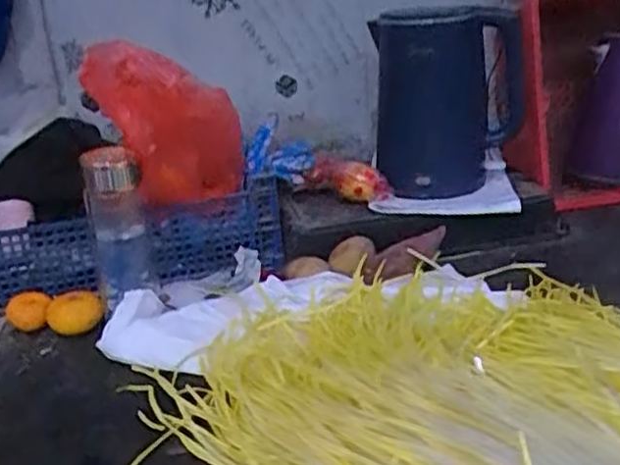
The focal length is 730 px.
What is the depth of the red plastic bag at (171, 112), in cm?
84.7
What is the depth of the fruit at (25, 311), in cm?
81.2
